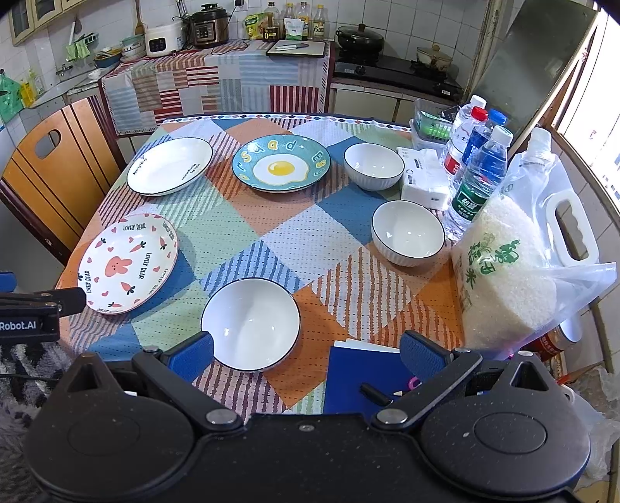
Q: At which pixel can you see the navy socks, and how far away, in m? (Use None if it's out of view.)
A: None
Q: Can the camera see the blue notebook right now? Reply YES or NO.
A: YES
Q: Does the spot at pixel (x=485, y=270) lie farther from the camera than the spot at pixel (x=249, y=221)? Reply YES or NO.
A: NO
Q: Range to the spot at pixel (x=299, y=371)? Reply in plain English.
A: The spot at pixel (x=299, y=371) appears at a camera distance of 0.353 m.
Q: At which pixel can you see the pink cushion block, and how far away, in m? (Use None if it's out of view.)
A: None
